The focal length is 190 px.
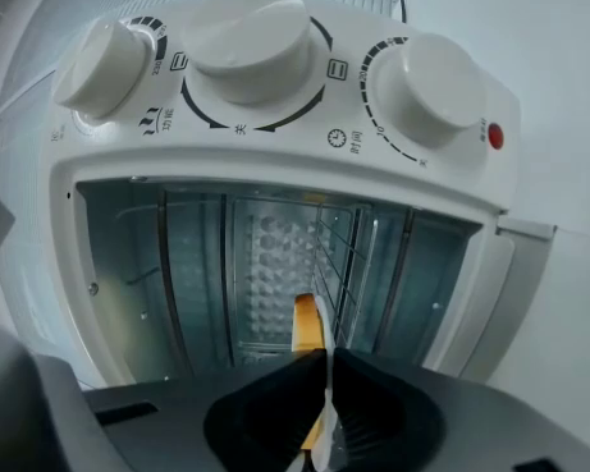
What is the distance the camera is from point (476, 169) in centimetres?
6.1

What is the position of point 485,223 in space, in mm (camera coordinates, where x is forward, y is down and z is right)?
(74, -9, 101)

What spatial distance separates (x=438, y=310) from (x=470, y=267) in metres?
0.049

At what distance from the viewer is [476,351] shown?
0.070 meters

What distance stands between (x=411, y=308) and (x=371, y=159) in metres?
0.144

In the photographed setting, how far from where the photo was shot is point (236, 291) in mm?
335

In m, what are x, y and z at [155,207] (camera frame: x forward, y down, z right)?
(0.127, -0.021, -0.099)

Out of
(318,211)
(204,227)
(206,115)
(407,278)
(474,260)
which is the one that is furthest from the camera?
(318,211)

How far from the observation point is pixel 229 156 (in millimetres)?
64

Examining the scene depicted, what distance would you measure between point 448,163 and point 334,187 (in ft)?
0.158

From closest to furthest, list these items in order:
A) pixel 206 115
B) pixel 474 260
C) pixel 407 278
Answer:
pixel 206 115 → pixel 474 260 → pixel 407 278

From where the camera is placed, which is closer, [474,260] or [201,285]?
[474,260]

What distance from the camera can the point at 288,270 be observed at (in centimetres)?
33.2

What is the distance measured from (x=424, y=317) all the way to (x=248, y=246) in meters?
0.269

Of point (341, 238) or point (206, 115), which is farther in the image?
point (341, 238)

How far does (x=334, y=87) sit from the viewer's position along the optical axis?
55mm

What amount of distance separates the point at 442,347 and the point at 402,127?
138 millimetres

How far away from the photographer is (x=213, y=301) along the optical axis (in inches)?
10.99

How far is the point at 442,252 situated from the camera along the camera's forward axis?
0.118 metres

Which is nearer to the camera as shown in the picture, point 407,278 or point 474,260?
point 474,260

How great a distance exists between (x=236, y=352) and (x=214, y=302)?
0.417 feet

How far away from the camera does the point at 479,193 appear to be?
63mm

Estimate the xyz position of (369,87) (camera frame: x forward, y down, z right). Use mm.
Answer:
(55, -52, 23)
